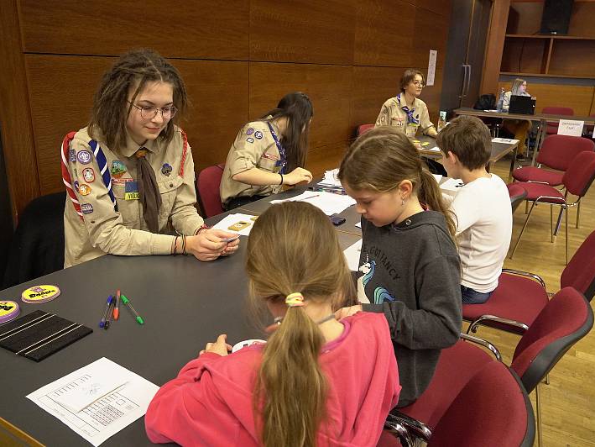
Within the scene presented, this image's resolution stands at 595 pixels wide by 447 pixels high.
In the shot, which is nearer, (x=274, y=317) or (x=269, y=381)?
(x=269, y=381)

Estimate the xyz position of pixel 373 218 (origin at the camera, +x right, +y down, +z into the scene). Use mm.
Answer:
(209, -15, 1289)

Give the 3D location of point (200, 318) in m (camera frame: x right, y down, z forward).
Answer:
(-0.26, 0.26, 1.28)

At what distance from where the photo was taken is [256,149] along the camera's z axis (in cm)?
269

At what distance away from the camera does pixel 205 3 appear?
2898 millimetres

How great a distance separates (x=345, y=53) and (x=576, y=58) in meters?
6.44

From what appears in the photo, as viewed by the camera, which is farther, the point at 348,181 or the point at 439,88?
the point at 439,88

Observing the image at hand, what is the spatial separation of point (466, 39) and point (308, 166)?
5183 millimetres

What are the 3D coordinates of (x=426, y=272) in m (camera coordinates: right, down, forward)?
(0.32, 0.12, 1.17)

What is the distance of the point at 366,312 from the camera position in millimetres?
1084

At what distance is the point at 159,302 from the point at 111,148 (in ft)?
2.16

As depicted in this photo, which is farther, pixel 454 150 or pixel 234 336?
pixel 454 150

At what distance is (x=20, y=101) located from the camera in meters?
2.06

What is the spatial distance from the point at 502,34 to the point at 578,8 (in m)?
1.36

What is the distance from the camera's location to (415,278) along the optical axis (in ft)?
3.98

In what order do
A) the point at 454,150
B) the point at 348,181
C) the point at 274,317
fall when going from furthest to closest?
1. the point at 454,150
2. the point at 348,181
3. the point at 274,317

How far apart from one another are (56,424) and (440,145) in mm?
1752

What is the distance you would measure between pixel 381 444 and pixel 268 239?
0.68 meters

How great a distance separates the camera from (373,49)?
515cm

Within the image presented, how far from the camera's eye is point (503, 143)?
14.4 feet

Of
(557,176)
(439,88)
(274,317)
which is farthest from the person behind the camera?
(439,88)

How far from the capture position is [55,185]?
7.53 ft

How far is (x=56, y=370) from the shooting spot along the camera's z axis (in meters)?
1.05
